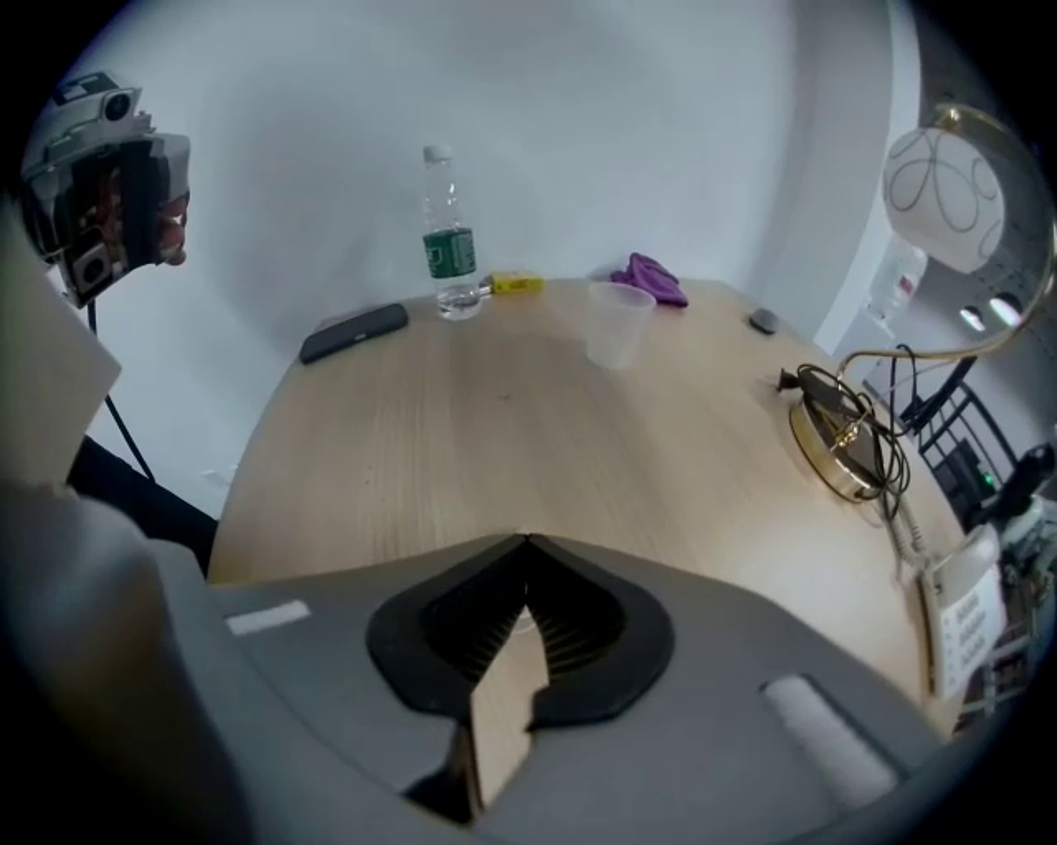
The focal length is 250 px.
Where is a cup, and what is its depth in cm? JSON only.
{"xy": [621, 325], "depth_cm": 23.1}
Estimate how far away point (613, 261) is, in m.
0.482
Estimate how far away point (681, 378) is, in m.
0.257
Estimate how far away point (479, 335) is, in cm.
31.5
